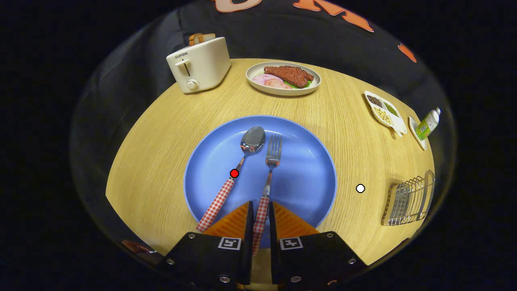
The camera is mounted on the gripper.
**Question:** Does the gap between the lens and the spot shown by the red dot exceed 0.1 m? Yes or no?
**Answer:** Yes

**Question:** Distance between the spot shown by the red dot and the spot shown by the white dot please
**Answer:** It's about 0.201 m.

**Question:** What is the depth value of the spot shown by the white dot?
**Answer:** Looks like 0.164 m.

